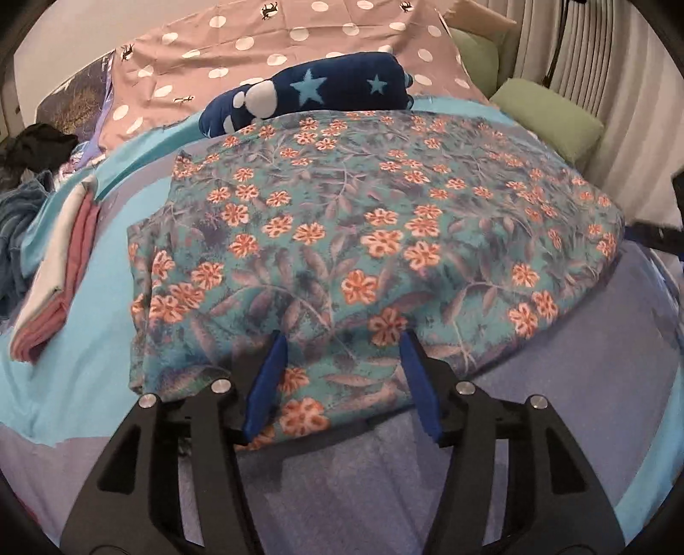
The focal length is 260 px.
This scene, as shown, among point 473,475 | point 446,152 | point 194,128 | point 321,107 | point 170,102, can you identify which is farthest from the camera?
point 170,102

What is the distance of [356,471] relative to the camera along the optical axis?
0.241 feet

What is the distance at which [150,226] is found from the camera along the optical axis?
15.5 centimetres

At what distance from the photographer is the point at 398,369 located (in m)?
0.102

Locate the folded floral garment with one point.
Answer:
[364,238]

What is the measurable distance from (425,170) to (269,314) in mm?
170

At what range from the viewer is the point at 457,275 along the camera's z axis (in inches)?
4.74

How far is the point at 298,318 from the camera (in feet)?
0.360

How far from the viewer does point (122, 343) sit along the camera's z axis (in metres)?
0.110

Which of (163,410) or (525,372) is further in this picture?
(525,372)

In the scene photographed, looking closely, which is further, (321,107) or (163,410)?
(321,107)

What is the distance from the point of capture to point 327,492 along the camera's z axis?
6.9cm

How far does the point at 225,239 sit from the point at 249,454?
0.112m

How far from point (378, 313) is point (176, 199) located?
17.4 cm

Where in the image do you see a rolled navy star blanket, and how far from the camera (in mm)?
(334, 89), 292 mm

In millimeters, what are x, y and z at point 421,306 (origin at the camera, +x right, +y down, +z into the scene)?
(37, 16, 114)

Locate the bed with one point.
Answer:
[581,384]

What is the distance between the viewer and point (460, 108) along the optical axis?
1.876ft

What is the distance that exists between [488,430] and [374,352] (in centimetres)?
6.1

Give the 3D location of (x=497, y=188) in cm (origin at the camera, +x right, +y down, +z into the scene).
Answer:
(13.0, -6.9, 18.2)
